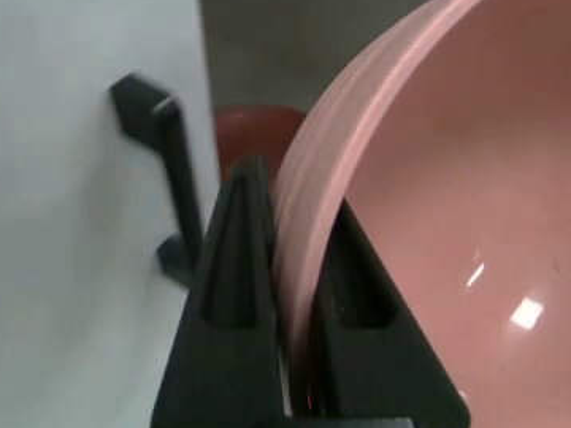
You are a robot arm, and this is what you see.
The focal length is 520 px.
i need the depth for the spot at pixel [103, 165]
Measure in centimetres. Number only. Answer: 15.4
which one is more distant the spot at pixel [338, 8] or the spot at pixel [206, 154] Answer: spot at pixel [338, 8]
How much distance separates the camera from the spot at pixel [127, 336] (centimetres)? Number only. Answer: 20.9
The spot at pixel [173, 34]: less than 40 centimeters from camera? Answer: Yes
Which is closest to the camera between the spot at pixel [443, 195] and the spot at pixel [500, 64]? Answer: spot at pixel [500, 64]
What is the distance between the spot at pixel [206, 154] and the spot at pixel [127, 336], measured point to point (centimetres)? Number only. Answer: 8.1
